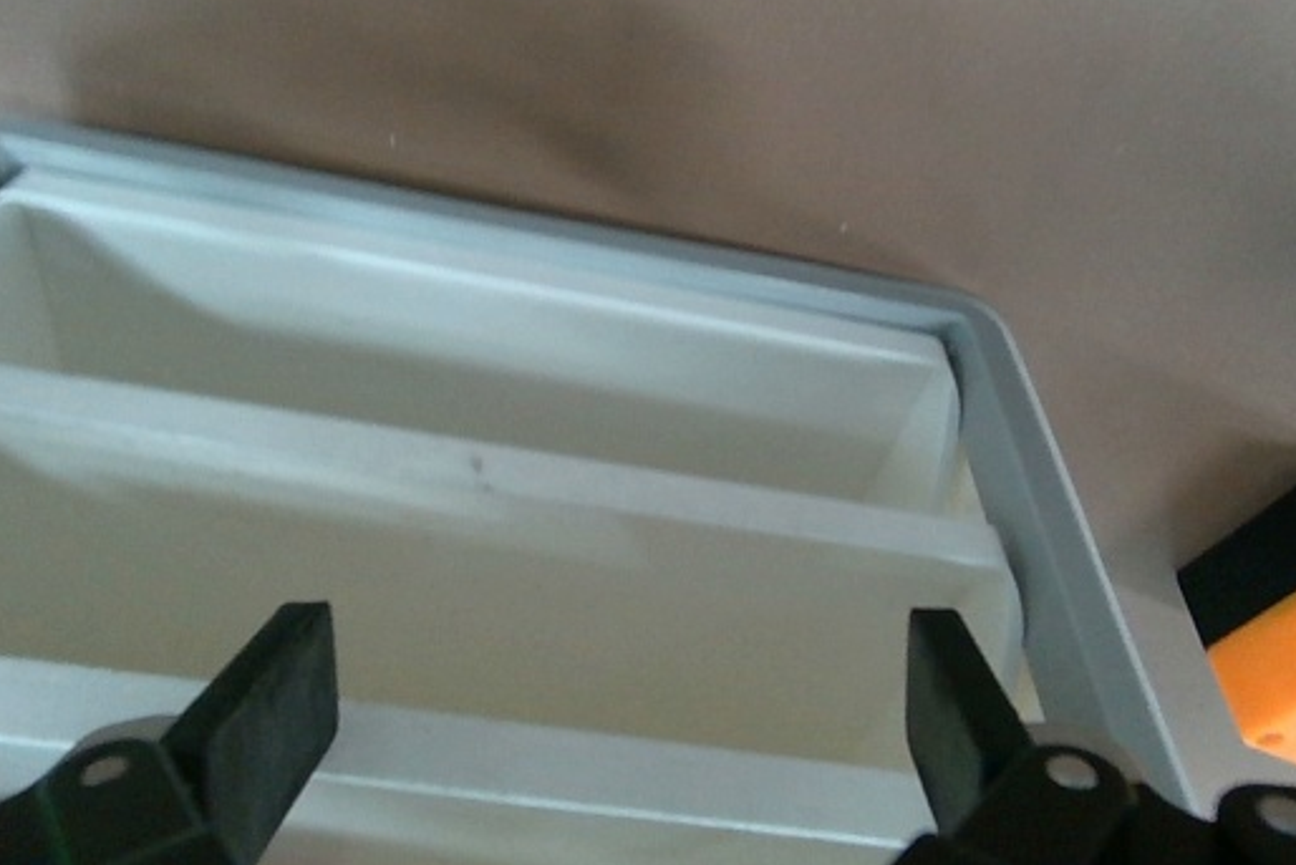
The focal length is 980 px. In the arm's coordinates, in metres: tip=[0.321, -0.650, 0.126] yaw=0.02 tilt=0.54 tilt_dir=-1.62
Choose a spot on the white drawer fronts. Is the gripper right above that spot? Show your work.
White drawer fronts: pixel (447, 510)
Spot straight below the gripper: (662, 248)
Gap right in the picture ~ -0.042 m
Gap up in the picture ~ -0.013 m
Picture right, in the arm's axes = (cos(yaw), sin(yaw)) = (cos(0.02), sin(0.02)) = (1.000, 0.020)
Picture up, in the arm's axes = (-sin(yaw), cos(yaw)) = (-0.020, 1.000)
Move = gap right * picture right + gap up * picture up = -0.042 * (1.000, 0.020) + (-0.013) * (-0.020, 1.000) = (-0.042, -0.014) m
Target = tip + move = (0.321, -0.650) + (-0.042, -0.014) = (0.279, -0.664) m
Distance to move = sqrt((-0.042)**2 + (-0.014)**2) = 0.044 m
Lined up (within 0.02 m)? 0.044 >= 0.02, so no
